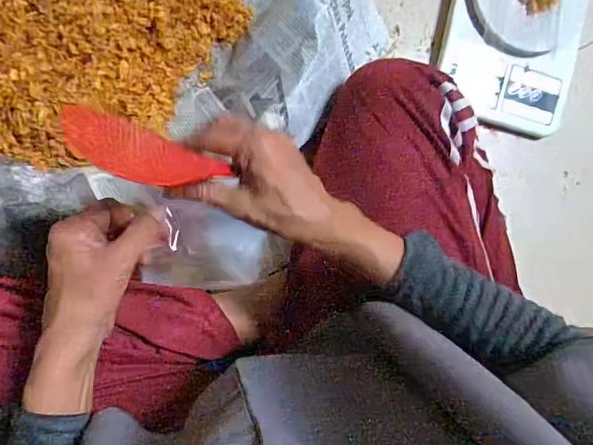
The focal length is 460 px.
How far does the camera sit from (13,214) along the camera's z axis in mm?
394

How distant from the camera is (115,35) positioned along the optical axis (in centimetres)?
44.1

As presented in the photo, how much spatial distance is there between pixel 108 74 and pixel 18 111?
0.090 m

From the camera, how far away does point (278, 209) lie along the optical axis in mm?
307

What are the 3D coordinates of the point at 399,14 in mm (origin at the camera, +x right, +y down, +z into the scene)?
(121, -245, 554)

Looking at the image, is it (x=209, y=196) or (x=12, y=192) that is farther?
(x=12, y=192)

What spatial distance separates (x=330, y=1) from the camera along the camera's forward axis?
17.99 inches

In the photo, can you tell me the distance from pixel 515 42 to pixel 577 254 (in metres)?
0.353

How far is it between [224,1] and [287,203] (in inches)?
11.71

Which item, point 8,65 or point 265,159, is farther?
point 8,65

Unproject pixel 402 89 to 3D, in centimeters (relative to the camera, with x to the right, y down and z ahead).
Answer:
(9.7, -12.2, 43.1)

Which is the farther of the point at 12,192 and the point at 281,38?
the point at 281,38

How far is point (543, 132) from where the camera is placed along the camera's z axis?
56.9 centimetres

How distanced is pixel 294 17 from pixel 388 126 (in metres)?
0.148

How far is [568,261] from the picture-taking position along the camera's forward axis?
2.393 feet

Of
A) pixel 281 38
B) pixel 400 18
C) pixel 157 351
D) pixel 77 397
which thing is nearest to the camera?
pixel 77 397

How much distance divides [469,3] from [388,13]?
9.0 centimetres

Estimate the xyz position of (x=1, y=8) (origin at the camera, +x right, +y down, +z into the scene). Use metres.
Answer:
(-0.276, -0.198, 0.419)

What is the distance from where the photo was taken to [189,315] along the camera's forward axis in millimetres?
424

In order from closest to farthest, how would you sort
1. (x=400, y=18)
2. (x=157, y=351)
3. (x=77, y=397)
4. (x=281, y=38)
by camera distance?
1. (x=77, y=397)
2. (x=157, y=351)
3. (x=281, y=38)
4. (x=400, y=18)

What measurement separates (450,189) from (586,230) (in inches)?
15.69

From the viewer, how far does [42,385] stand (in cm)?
28.1

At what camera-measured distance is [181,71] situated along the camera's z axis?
19.25 inches
